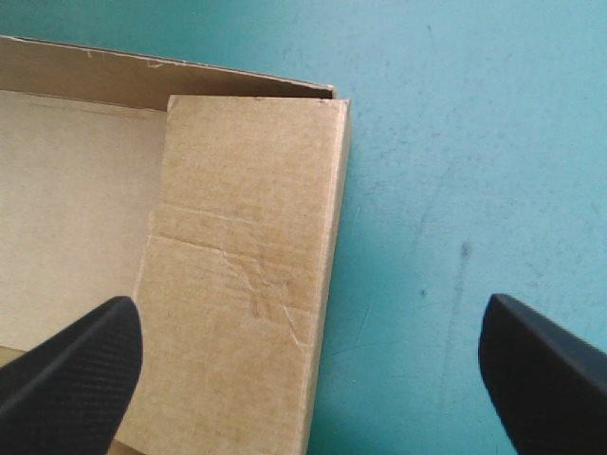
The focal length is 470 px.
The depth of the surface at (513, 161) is 0.299 m.
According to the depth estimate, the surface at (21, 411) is 0.074 m from the camera.
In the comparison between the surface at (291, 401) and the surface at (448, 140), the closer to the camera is the surface at (291, 401).
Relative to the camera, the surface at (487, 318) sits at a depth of 0.117 m.
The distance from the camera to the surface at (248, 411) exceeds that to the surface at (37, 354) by 0.118 m.
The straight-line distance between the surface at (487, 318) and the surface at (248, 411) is 0.130 m.
